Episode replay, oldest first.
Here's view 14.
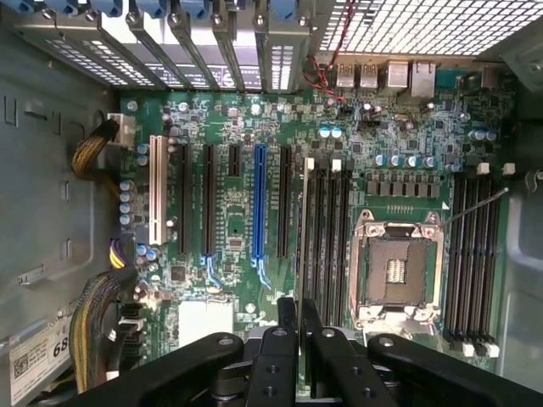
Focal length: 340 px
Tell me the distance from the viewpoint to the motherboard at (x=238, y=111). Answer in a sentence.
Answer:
It's roughly 27.1 centimeters from the lens.
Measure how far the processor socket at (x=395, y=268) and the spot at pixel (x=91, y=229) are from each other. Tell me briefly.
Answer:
Best guess: 24.3 centimeters.
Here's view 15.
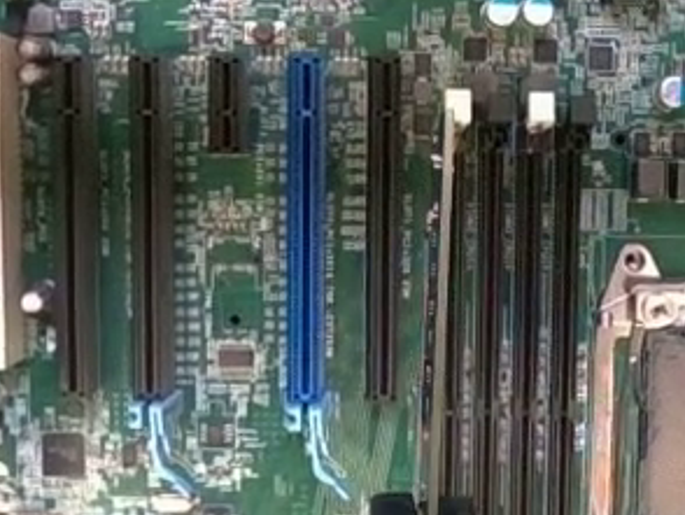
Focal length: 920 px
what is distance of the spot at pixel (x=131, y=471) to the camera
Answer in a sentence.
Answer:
I'd say 25.3 centimeters.
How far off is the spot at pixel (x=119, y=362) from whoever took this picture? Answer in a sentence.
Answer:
The camera is 25.0 centimeters from the spot at pixel (x=119, y=362).
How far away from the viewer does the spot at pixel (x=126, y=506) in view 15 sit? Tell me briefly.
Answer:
About 25.4 centimeters from the camera.
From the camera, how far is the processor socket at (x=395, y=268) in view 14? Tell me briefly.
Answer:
Somewhere near 27.8 centimeters.
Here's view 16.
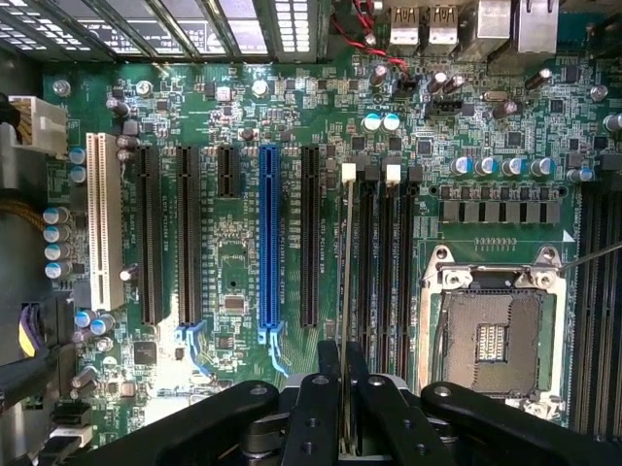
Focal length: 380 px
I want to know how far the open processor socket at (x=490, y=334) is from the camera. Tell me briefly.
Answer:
Roughly 19.9 centimeters from the viewpoint.
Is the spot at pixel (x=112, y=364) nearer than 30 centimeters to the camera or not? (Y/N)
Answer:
Y.
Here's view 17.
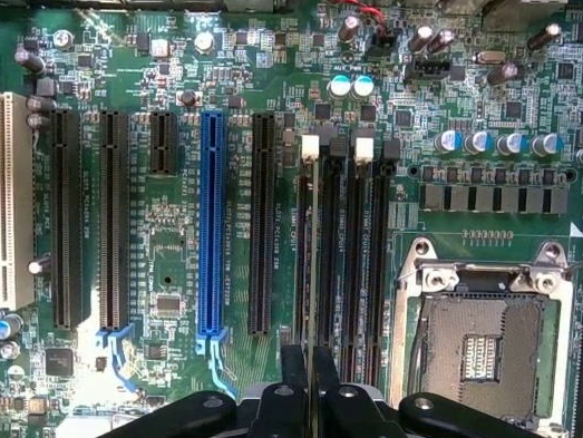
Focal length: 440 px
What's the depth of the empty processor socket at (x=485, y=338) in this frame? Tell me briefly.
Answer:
About 19.0 centimeters.
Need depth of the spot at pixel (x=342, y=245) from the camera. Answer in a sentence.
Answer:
Its depth is about 18.5 centimeters.
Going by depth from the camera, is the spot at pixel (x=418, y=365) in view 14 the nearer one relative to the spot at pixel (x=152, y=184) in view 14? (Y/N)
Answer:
Y.
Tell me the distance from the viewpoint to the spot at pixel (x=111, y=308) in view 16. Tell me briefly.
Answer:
Maybe 18.5 centimeters.
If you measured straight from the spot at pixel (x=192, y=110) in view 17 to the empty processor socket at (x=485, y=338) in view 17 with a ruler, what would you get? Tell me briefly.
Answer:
15.7 centimeters or so.
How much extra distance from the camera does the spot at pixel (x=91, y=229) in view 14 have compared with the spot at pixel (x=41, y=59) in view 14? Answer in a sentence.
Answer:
My estimate is 5.8 centimeters.
